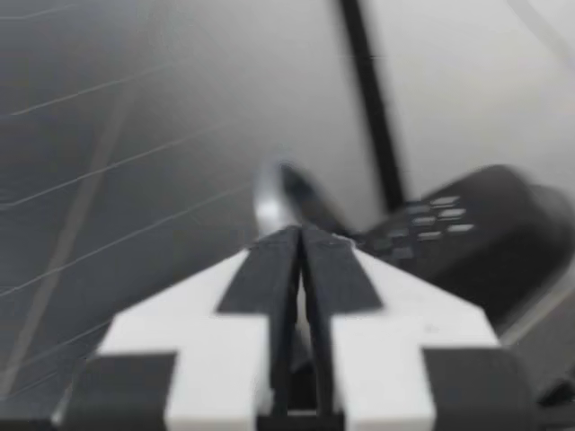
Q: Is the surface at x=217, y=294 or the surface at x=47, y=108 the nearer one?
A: the surface at x=217, y=294
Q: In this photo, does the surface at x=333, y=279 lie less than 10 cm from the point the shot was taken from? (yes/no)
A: yes
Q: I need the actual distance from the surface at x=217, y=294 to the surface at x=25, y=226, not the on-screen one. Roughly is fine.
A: 30 cm
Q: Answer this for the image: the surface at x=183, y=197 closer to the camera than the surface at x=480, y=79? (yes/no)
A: yes
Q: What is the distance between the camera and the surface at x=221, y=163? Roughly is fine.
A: 40 cm
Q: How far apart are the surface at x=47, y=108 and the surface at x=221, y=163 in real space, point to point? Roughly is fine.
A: 12 cm
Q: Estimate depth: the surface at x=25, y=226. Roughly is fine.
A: 34 cm
